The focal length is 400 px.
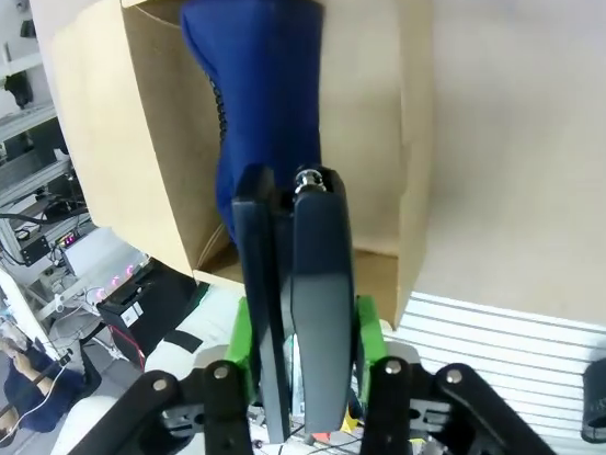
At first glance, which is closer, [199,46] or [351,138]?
[199,46]

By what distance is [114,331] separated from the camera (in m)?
1.891

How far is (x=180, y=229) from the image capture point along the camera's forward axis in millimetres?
311

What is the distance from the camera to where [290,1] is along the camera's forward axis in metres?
0.193

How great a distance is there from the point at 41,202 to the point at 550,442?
265.7 centimetres

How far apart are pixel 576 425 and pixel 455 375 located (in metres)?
0.628

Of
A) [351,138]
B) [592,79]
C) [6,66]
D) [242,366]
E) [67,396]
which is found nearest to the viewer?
[242,366]

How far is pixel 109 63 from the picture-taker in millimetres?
259

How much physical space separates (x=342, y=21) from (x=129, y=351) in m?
2.084

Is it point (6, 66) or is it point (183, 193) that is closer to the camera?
point (183, 193)

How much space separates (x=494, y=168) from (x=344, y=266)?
19.1 cm

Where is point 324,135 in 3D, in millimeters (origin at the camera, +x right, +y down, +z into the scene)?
(17, -71, 297)

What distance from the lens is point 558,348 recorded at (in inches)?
17.47

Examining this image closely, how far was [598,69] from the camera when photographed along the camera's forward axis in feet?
0.598

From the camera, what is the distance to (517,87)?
0.216 meters

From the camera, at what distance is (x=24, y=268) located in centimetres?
162.7

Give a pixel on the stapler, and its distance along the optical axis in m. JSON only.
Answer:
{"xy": [304, 281], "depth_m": 0.117}

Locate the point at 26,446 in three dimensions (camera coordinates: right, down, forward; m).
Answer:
(-2.408, 1.956, 2.474)
